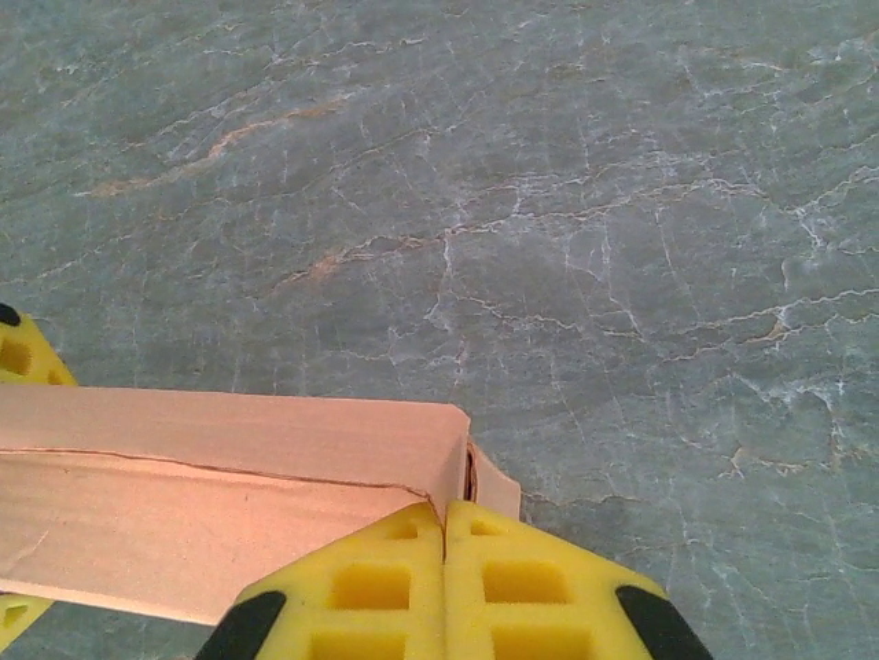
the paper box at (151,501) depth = 11 cm.
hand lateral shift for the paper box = 6 cm left.
